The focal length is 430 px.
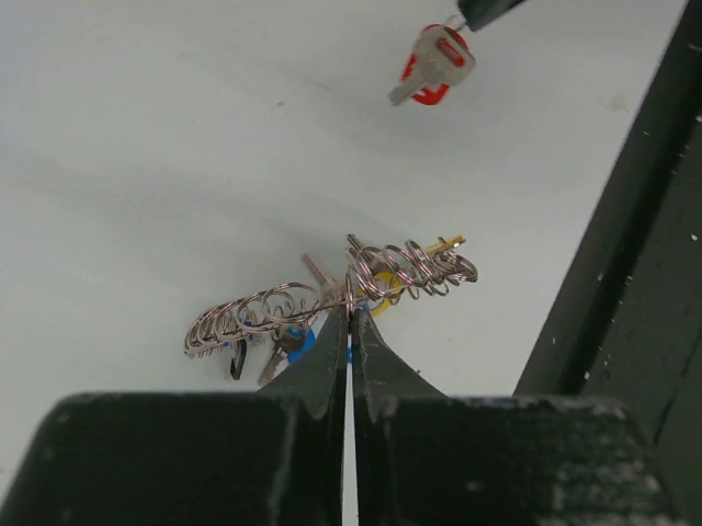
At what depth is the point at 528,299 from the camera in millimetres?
313

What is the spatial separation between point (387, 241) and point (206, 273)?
13.6 centimetres

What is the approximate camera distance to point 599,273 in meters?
0.32

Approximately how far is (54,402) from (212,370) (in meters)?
0.12

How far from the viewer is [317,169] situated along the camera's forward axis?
0.32 metres

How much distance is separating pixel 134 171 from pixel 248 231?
10.0 cm

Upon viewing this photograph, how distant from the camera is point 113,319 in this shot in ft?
1.03

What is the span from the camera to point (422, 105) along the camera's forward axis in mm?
324

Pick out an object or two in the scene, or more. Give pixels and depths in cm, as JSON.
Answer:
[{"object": "red-headed key", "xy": [433, 64], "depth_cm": 17.8}]

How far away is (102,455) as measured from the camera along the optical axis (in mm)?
32

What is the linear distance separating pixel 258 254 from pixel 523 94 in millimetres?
235

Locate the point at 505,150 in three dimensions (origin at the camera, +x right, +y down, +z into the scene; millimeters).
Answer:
(113, -87, 321)

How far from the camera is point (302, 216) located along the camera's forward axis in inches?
12.56

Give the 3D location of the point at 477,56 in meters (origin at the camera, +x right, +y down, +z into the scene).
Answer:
(0.095, -0.162, 0.327)

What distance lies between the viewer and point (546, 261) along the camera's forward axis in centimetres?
31.5
